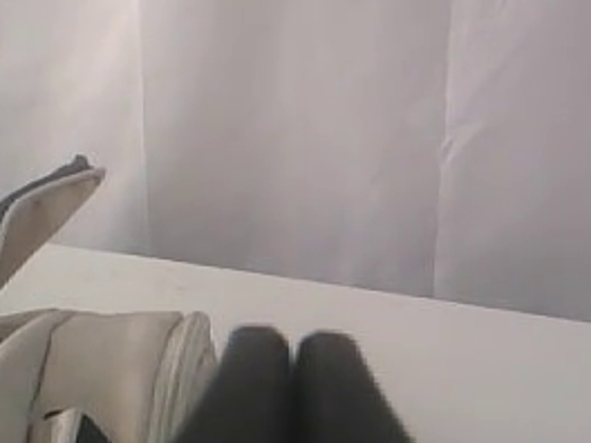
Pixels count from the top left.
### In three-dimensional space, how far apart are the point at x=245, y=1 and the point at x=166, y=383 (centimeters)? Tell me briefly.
Measured point to point, the point at x=245, y=1 and the point at x=166, y=383 are 43.7 cm apart.

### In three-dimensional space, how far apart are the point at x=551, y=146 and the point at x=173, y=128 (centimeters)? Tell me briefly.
Measured point to point, the point at x=551, y=146 and the point at x=173, y=128 are 29.4 cm apart.

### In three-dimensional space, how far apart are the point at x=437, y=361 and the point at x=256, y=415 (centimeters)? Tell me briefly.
Measured point to point, the point at x=437, y=361 and the point at x=256, y=415 are 68.4 cm apart.

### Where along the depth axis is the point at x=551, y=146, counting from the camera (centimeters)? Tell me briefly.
From the lens, the point at x=551, y=146 is about 83.5 cm away.

